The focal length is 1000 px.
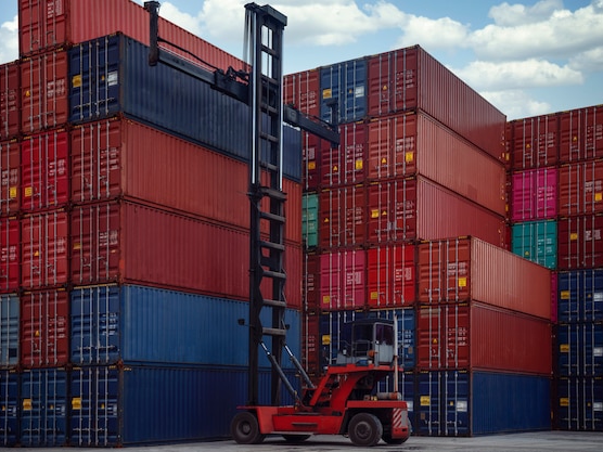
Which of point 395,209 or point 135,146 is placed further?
point 395,209

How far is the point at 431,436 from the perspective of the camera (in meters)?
37.1

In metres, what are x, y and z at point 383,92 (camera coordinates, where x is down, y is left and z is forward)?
(-5.31, -3.26, 39.89)

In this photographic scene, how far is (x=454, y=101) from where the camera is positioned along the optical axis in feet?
138

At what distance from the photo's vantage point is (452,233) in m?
41.3

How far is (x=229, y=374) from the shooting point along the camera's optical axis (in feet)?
115

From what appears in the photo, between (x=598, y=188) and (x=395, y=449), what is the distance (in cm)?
2028

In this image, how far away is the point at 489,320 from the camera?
38.4 m

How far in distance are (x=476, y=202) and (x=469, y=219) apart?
1259 millimetres

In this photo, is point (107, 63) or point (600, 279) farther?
point (600, 279)

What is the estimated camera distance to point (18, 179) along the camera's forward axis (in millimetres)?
33794

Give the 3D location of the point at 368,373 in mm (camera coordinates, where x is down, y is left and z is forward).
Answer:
(4564, -2063, 30980)

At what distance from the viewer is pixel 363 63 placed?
40.8m

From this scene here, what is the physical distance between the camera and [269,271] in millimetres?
33615

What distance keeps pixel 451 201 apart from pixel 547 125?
8.06m

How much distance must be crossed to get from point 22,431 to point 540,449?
1636 cm

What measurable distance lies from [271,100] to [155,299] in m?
8.54

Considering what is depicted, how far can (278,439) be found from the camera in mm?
33993

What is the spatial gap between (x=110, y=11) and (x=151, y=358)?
12.2 metres

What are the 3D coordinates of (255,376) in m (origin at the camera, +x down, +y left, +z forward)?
(4.87, 1.49, 32.33)

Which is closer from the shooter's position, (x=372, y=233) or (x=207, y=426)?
(x=207, y=426)
